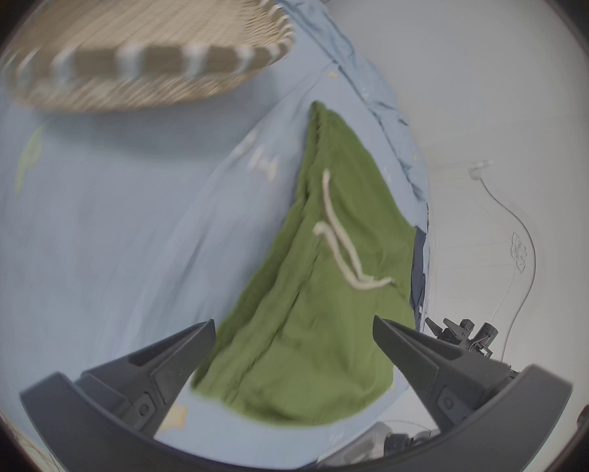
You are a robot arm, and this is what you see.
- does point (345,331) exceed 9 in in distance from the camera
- no
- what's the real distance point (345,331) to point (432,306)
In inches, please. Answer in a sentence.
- The actual distance between point (345,331) and point (432,306) is close to 37 in.
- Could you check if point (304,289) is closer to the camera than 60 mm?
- no
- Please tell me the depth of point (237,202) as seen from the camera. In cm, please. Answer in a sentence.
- Point (237,202) lies at roughly 14 cm from the camera.
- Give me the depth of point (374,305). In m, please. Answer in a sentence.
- Point (374,305) has a depth from the camera of 0.26 m.
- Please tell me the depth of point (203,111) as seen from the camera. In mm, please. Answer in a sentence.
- The distance between the lens and point (203,111) is 122 mm.
